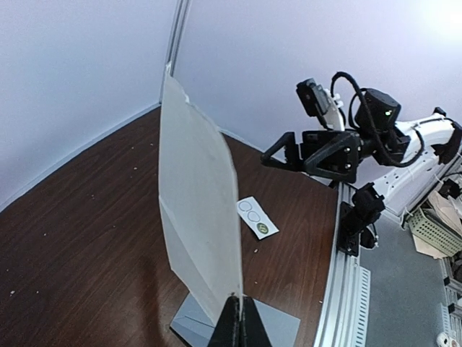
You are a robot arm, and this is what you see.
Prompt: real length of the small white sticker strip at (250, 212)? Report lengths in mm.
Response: ~113 millimeters.

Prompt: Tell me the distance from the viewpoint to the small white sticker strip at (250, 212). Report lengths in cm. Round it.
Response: ~59 centimeters.

